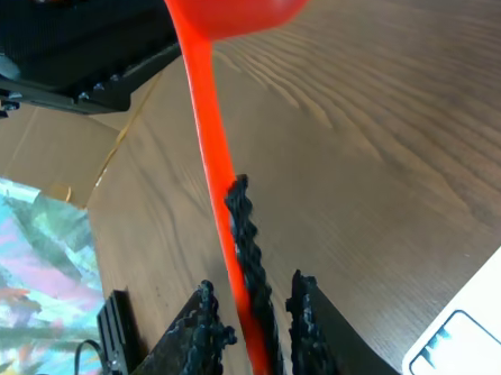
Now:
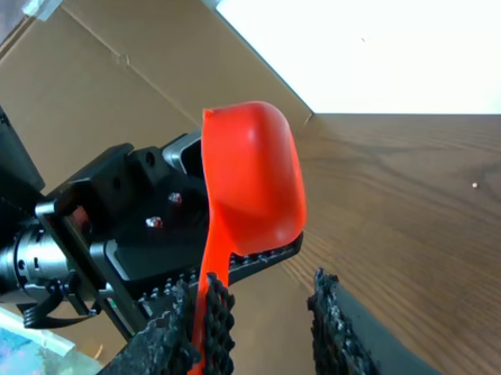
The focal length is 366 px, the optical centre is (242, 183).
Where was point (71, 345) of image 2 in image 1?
[36, 191]
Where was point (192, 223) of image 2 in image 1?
moved
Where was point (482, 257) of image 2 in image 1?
[499, 7]
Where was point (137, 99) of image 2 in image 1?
out of view
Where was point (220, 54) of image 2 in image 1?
out of view
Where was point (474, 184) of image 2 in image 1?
out of view
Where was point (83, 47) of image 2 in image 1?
out of view
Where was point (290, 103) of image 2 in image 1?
out of view
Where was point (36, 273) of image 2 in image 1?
moved
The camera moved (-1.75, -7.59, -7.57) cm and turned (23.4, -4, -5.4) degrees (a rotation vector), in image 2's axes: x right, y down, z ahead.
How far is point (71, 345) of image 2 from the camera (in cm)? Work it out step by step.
Same point in image 1: (36, 191)
Lens distortion: small
Without the rotation = (36, 191) rotated by (-23.4, 4, 5.4) degrees = (46, 327)
Parallax in x = 46 - 71 = -25 px
Pixels from centre = 46 - 242 = -196 px
Depth = (focal length * move right - pixels from centre * move ahead) / parallax = (366 * (-1.75) - (-196) * (-7.57)) / (-25) = (-640.5 - 1483.72) / (-25) = -2124.22 / (-25) = 85.0 cm
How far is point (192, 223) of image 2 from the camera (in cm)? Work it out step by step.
Same point in image 1: it moved, so can't triangulate
Estimated depth ~ 16.5 cm
